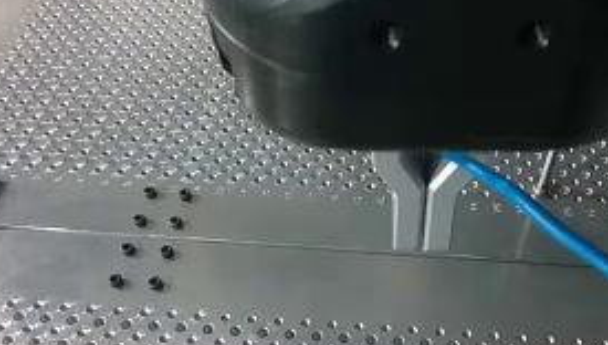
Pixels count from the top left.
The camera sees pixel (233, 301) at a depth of 51.2 cm.
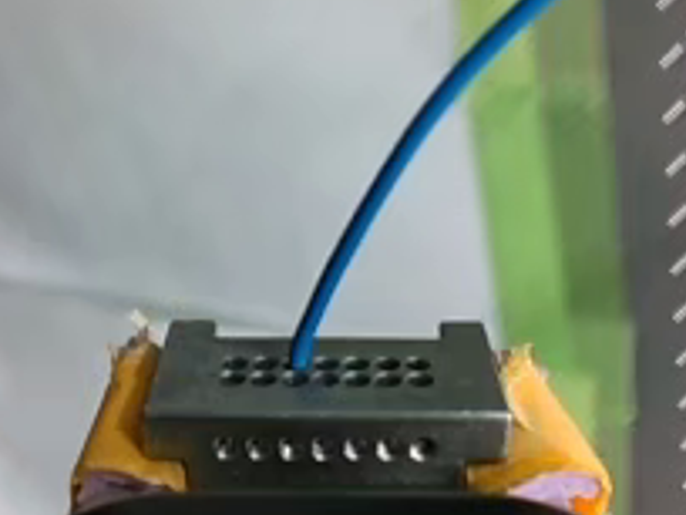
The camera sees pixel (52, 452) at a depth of 58.4 cm.
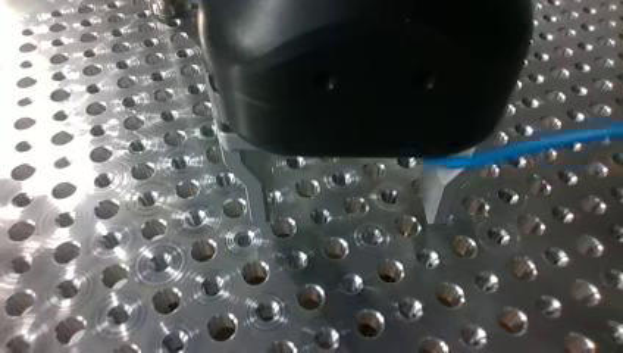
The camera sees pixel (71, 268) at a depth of 14.8 cm.
